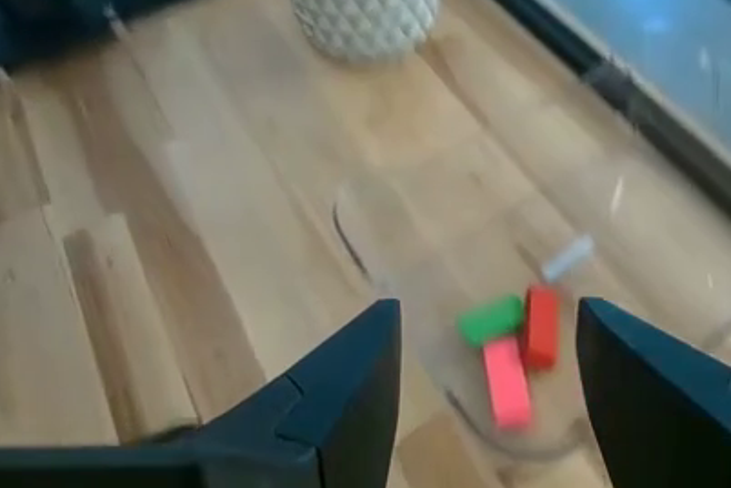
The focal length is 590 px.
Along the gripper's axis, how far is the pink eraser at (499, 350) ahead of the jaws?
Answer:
About 0.213 m.
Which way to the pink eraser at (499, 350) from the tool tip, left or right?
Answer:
Right.
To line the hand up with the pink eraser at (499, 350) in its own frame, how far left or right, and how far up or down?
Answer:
0.025 m right / 0.142 m down.
